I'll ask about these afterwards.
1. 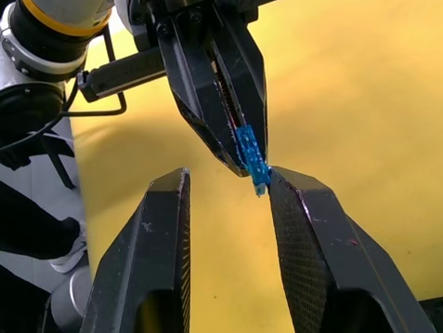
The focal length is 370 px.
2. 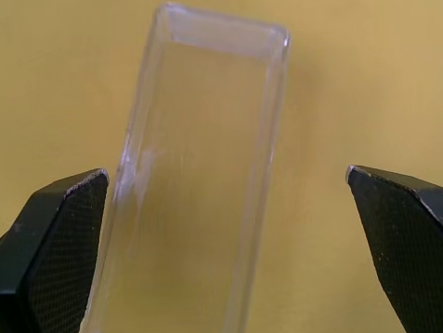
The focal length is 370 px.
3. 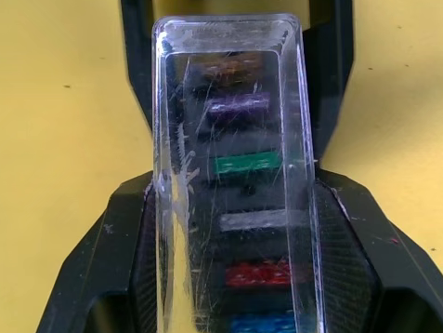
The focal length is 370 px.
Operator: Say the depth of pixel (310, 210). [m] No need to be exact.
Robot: ~0.10 metres
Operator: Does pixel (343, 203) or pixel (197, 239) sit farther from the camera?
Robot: pixel (197, 239)
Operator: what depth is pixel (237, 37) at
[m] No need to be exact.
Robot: ~0.10 metres
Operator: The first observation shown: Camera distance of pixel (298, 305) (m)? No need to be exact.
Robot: ~0.08 metres
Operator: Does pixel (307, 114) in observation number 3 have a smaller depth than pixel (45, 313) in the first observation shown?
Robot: yes
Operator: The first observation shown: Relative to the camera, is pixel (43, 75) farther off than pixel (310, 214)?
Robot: yes
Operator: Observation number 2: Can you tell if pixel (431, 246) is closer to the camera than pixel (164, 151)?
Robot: yes
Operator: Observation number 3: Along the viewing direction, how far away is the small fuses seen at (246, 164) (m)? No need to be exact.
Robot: ~0.10 metres
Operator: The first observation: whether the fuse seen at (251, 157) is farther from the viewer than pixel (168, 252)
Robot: yes
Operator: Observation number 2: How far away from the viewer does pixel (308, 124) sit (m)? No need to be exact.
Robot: ~0.12 metres
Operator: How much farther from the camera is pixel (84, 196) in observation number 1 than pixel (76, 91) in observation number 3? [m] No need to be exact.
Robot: 0.21 metres
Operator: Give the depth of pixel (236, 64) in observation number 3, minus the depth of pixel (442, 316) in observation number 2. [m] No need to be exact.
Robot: 0.03 metres
